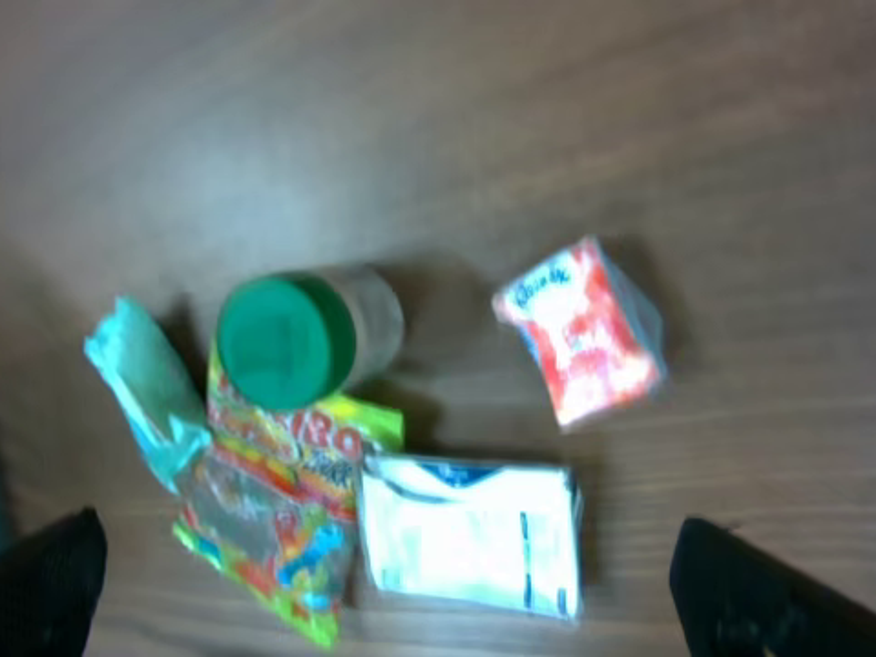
Which side should I shove the teal packet @ (x=134, y=358) from, right or left, so it slides out of the frame across the closer side edge?
Answer: Right
After mirroring the image left-to-right, would the teal packet @ (x=134, y=358) sit to the left or right of the colourful printed packet @ (x=588, y=322)?
Answer: Right
